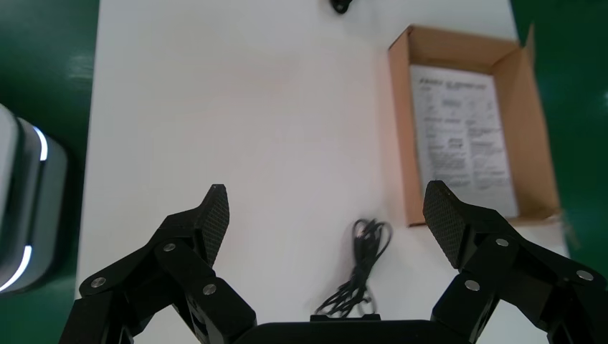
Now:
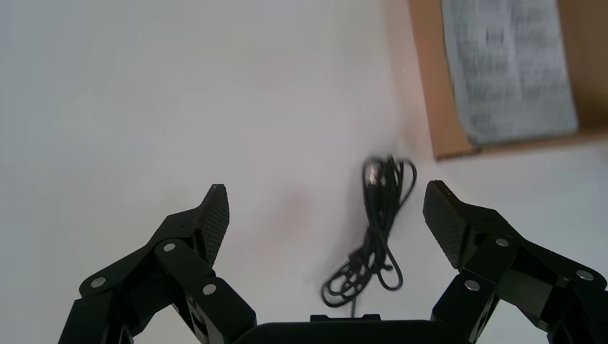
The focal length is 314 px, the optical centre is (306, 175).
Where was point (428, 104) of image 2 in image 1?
[404, 185]
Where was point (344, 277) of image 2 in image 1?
[334, 303]
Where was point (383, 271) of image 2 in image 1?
[363, 302]
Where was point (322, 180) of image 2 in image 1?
[323, 231]
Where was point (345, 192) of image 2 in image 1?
[339, 241]
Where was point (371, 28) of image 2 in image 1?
[367, 128]
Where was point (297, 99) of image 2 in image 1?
[312, 171]
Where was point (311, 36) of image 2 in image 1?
[326, 130]
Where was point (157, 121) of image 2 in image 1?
hidden
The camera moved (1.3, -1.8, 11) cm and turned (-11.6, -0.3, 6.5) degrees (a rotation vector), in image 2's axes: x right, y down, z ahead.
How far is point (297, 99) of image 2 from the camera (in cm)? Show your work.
In image 1: (312, 171)
Lens distortion: small
With the camera's turn undone = (312, 171) rotated by (11.6, 0.3, -6.5) degrees = (310, 106)
Disparity in x = 310 − 297 = 13 px
Pixels from centre = 310 − 306 = 4 px
Depth = (focal length × move right − pixels from centre × move ahead) / disparity = (314 × 1.3 − 4 × 11) / 13 = (408.2 − 44) / 13 = 364.2 / 13 = 28.0 cm
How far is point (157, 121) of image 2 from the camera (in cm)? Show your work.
In image 1: hidden, so can't triangulate
Depth by eye ≈ 24.6 cm
